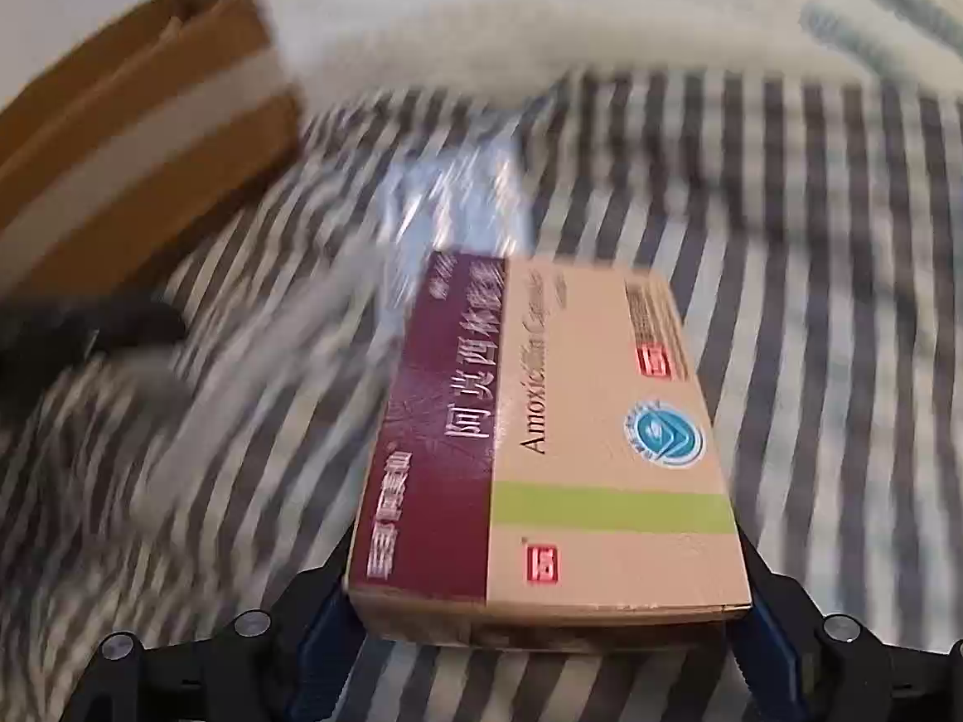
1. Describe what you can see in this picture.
A maroon and beige medicine box with Chinese and English text is between my gripper jaws, with rumpled striped fabric, a shiny clear plastic item and a brown box behind it.
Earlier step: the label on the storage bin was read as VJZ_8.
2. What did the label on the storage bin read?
VJZ_8
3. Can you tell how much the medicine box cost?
No, I can't tell what it cost from the photo.
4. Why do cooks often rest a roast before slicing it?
Resting helps the meat keep more of its juices when it is cut.
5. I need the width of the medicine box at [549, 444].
75 mm.
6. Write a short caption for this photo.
A box of amoxicillin capsules sits between black gripper jaws above striped fabric.
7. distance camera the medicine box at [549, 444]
109 mm.
